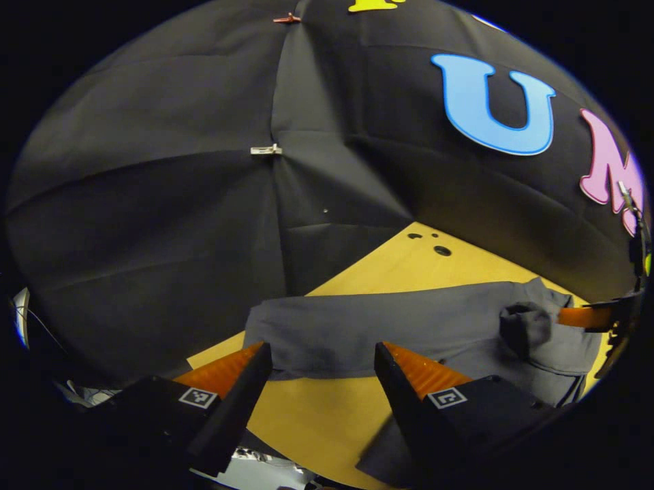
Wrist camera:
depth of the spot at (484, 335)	11.2 inches.
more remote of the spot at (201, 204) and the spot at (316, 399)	The spot at (201, 204).
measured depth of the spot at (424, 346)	11.1 inches.
